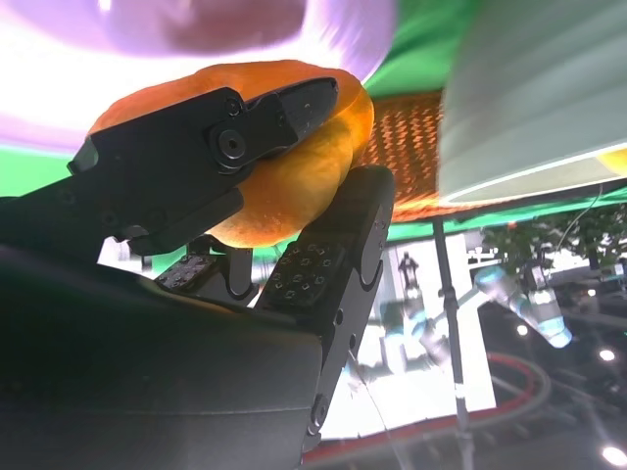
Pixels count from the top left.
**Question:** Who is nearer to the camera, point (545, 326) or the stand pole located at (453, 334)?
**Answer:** The stand pole located at (453, 334).

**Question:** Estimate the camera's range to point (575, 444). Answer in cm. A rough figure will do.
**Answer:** 352 centimetres.

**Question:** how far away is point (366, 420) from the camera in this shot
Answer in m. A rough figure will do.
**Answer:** 1.99 metres.

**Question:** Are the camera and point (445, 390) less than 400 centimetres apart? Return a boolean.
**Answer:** True

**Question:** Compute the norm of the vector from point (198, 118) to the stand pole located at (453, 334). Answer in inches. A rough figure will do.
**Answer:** 36 inches.

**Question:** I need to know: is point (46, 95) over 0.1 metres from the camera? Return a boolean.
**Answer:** True

